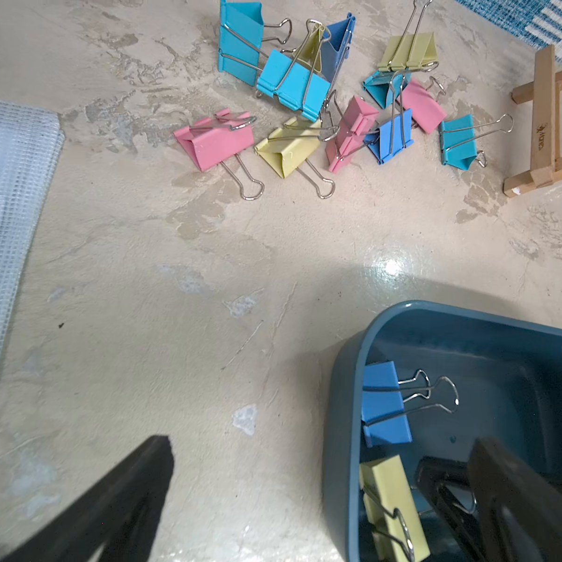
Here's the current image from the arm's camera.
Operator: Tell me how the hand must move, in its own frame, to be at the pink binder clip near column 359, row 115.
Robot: right 1.1 inches, up 3.1 inches and forward 8.0 inches
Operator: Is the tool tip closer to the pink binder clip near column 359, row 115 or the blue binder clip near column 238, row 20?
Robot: pink binder clip
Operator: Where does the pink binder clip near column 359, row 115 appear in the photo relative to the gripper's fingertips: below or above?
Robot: above
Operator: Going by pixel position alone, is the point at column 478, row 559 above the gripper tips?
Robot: no
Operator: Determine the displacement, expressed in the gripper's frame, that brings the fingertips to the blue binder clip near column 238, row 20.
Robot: left 2.5 inches, up 5.4 inches and forward 8.7 inches
